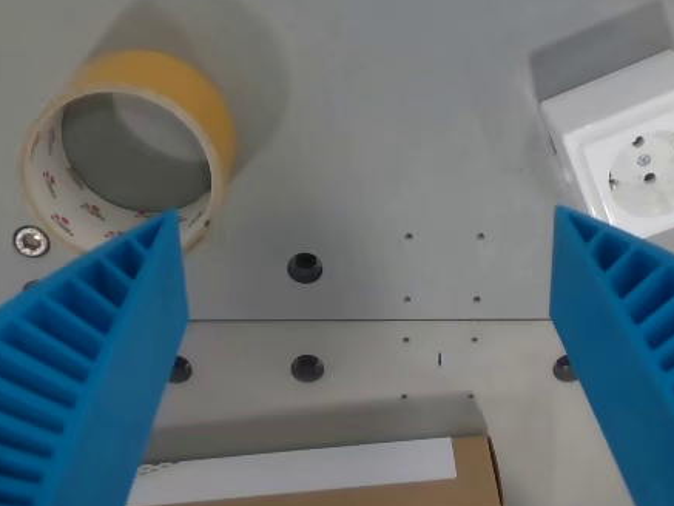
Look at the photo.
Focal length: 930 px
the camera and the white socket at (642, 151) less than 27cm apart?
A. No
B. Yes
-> A
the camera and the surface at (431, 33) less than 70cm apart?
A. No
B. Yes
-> B
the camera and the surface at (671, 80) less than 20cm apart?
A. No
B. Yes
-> A
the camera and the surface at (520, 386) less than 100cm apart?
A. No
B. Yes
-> B
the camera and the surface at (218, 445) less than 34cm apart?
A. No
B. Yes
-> A
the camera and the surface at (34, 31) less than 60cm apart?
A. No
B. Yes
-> B
